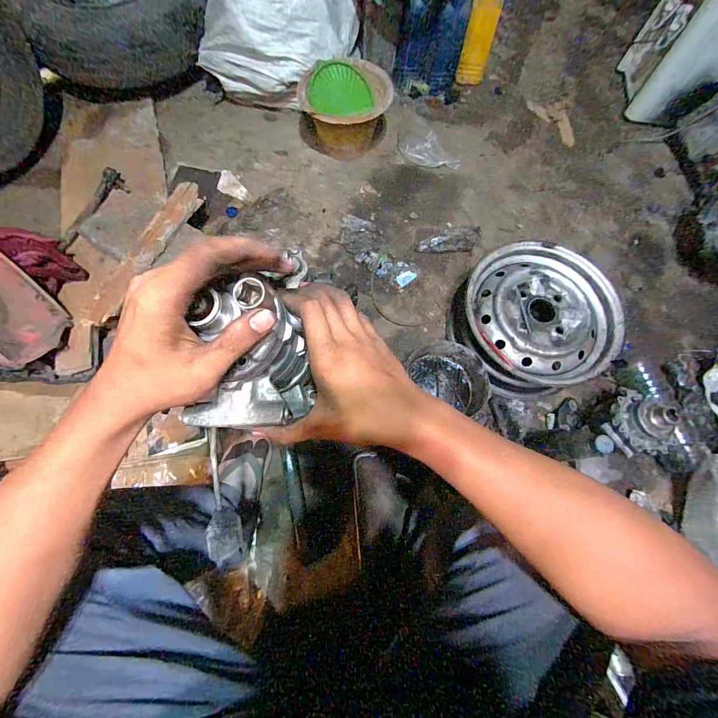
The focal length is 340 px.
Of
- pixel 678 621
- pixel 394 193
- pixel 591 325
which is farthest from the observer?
pixel 394 193

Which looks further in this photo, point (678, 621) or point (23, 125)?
point (23, 125)

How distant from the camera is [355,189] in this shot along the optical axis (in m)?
1.012

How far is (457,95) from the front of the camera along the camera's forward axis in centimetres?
114.4

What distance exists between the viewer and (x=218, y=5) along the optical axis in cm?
88.3

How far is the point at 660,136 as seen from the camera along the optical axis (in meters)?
1.007

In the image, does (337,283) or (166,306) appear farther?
(337,283)

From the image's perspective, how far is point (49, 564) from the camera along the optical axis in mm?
217

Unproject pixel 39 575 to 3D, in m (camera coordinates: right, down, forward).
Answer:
(-0.201, 0.136, 0.214)

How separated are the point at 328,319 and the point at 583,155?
1.218 meters

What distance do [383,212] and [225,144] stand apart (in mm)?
535

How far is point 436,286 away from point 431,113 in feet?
2.056

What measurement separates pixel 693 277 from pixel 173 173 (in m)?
1.449

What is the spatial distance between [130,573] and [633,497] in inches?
38.08

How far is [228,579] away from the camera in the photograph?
2.209 ft

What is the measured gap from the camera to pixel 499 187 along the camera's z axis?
1.042m

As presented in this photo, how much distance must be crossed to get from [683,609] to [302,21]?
1.313 meters

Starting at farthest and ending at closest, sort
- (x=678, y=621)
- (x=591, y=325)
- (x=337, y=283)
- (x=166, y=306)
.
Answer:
(x=337, y=283), (x=591, y=325), (x=678, y=621), (x=166, y=306)

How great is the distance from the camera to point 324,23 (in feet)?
3.071

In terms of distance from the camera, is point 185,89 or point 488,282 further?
point 185,89

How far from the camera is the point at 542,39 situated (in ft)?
4.009

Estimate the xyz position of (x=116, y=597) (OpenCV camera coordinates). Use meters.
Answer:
(-0.215, 0.211, 0.301)

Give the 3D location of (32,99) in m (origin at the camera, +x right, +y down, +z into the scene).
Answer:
(-0.900, -0.716, 0.937)
